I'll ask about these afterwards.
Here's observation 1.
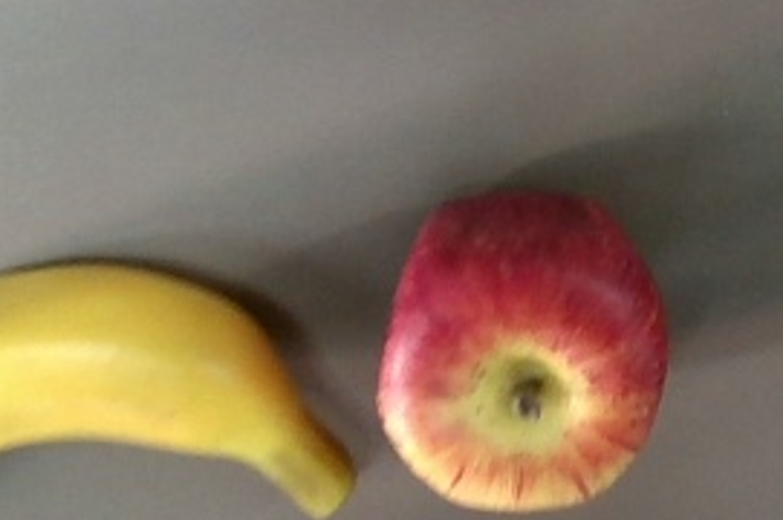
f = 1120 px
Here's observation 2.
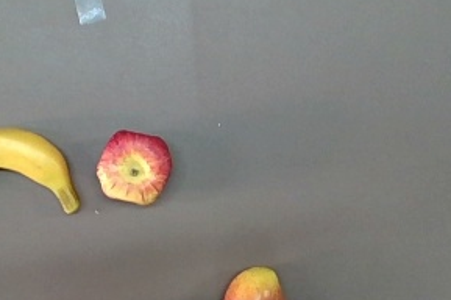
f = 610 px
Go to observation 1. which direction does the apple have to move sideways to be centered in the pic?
left
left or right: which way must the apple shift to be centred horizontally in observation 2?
right
